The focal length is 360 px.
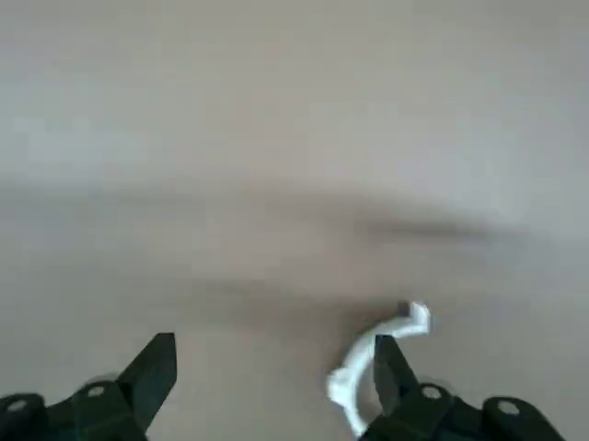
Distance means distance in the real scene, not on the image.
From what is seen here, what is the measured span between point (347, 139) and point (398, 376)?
0.21 m

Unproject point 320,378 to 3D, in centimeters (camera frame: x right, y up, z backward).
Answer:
(2.1, -13.1, -30.4)

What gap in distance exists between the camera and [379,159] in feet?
0.95

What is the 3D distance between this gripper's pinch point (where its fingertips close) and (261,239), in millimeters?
142

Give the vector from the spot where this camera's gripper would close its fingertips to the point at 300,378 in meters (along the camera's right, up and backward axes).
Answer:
(0.012, -0.080, -0.148)

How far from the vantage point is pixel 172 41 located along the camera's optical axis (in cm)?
27.3

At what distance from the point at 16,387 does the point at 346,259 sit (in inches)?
11.45

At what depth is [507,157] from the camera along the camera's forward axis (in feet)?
0.97

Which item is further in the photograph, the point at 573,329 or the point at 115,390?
the point at 573,329

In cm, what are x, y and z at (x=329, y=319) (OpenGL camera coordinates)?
(2.8, -7.9, -30.1)

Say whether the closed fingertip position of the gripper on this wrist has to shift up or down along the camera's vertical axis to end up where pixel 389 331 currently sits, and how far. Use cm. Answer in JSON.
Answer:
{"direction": "down", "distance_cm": 3.8}

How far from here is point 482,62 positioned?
28.7cm

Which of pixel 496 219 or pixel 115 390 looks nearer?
pixel 115 390

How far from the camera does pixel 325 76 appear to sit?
0.924 feet

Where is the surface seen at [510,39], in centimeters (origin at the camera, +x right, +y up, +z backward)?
(17.3, 15.0, -28.6)

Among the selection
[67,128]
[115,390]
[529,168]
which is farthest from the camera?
[529,168]

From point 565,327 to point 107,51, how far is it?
1.459 ft

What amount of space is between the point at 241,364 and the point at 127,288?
113 mm

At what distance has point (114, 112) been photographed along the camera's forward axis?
27.6cm

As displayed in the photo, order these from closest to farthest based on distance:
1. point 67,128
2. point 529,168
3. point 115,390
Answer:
point 115,390, point 67,128, point 529,168

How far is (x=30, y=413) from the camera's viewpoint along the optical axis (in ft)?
0.30

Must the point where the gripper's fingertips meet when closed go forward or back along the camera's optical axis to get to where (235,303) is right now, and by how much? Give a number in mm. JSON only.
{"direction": "forward", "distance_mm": 139}

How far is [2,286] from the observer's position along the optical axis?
0.931 feet

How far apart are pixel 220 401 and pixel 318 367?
0.290 feet

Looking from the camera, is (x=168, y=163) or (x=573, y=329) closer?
(x=168, y=163)

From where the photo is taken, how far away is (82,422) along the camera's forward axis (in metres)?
0.08
